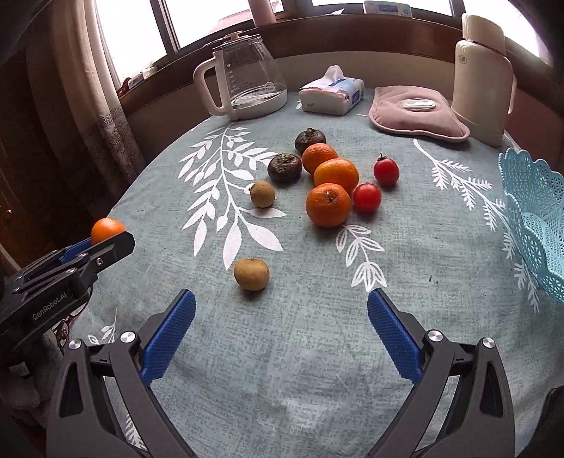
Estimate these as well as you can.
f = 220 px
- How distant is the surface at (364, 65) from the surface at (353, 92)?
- Straight line: 20.9 centimetres.
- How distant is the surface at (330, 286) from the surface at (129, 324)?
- Straight line: 19.5 centimetres.
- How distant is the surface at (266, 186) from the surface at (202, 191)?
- Straight line: 10.8 centimetres.
